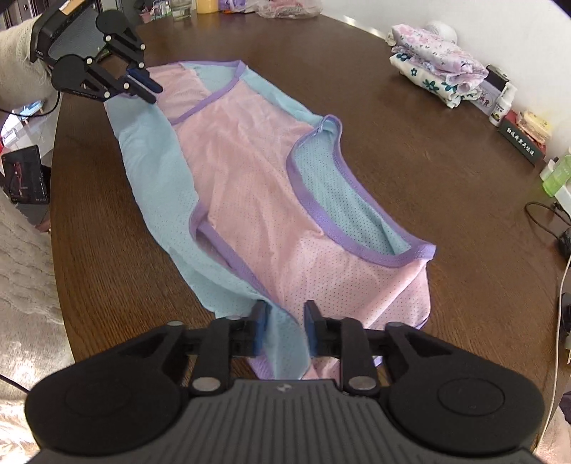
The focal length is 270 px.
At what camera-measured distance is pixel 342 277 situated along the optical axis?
7.85 inches

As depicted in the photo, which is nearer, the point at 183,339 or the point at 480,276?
the point at 183,339

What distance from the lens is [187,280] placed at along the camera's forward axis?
0.637 ft

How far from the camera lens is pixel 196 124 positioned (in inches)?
11.30

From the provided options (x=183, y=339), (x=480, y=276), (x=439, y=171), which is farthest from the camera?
(x=439, y=171)

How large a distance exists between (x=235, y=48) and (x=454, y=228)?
50.4cm

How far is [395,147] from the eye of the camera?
287mm

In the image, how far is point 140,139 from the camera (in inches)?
10.56

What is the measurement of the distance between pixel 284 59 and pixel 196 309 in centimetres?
43.5

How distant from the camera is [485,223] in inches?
9.51

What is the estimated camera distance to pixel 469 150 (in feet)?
1.007

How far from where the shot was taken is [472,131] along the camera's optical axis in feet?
1.106

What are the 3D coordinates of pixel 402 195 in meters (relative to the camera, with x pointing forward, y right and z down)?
(0.249, 0.118, -0.047)

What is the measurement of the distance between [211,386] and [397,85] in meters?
0.496

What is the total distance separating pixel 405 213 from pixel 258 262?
0.147 meters

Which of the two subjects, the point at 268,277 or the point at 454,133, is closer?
the point at 268,277

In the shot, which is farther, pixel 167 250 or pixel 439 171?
pixel 439 171

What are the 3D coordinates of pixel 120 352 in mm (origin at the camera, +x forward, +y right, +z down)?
(63, -49, 33)

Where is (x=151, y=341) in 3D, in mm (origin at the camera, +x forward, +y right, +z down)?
(72, -42, 31)

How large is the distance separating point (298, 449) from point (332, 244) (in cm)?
18.1

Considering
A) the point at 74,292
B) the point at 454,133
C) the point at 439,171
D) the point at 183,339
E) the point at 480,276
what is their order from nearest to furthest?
the point at 183,339 → the point at 74,292 → the point at 480,276 → the point at 439,171 → the point at 454,133

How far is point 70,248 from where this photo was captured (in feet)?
0.661

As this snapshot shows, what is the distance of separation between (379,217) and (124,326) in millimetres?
232
